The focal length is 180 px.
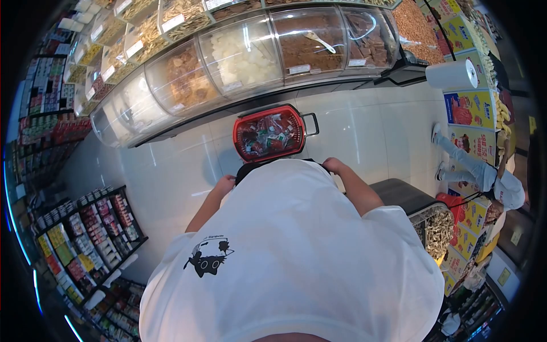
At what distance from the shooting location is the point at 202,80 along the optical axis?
777mm

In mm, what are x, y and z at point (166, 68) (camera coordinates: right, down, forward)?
(-589, -589, 707)

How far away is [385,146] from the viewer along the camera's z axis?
1399mm

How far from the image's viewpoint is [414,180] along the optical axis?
1451 mm

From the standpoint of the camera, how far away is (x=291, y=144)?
1168mm

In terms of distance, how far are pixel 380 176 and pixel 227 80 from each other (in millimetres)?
1558

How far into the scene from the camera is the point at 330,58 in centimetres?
67.5

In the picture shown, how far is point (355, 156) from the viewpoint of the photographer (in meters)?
1.453

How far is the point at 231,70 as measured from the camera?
0.738 metres

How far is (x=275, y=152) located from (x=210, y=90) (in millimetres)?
573

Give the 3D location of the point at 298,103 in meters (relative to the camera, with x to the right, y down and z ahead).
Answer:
(0.212, -0.590, 1.367)

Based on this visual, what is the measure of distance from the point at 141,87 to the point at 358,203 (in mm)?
1131

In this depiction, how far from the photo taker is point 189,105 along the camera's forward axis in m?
0.766

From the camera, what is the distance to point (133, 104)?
2.393 feet

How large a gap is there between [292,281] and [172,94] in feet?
3.277

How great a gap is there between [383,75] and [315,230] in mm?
1027

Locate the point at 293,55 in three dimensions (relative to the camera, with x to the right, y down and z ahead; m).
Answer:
(0.097, -0.541, 0.663)

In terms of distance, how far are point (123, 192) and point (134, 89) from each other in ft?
5.433
